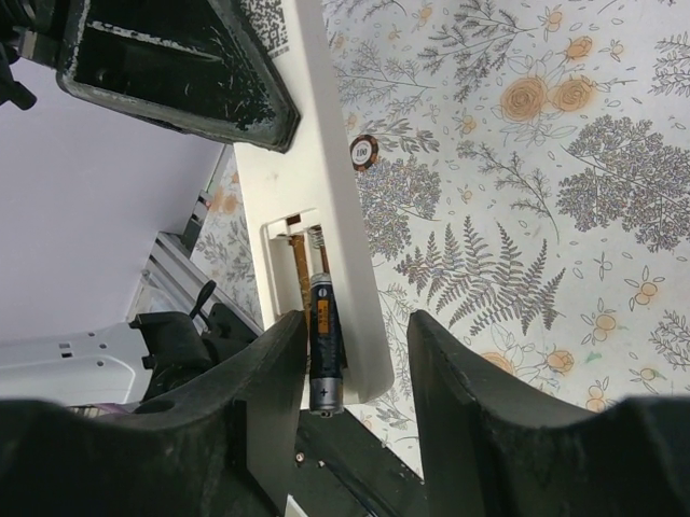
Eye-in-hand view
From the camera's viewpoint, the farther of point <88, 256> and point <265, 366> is point <88, 256>.
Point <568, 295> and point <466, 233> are 4.0 in apart.
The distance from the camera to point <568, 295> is 13.8 in.
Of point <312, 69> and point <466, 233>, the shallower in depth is point <312, 69>.
